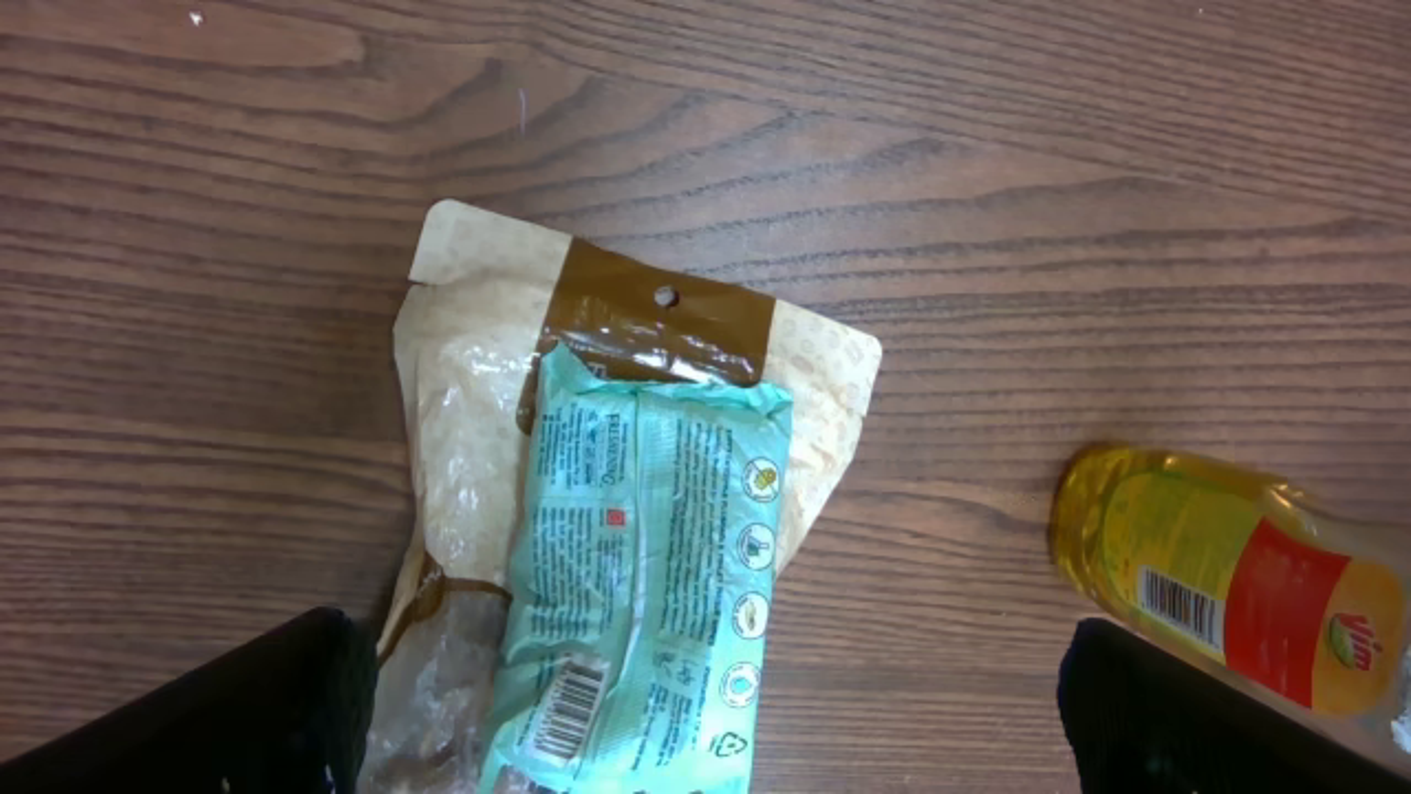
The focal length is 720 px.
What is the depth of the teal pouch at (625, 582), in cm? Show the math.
Physical span ≈ 7.4 cm
Endpoints: (510, 567), (770, 602)
Apparent span = sqrt((770 - 510)^2 + (602 - 567)^2) = 262 px
Depth = focal length * physical span / apparent span = 720 * 7.4 / 262 = 20.3 cm
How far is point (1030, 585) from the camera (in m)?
0.276
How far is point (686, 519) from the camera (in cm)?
20.1
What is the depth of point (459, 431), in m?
0.207
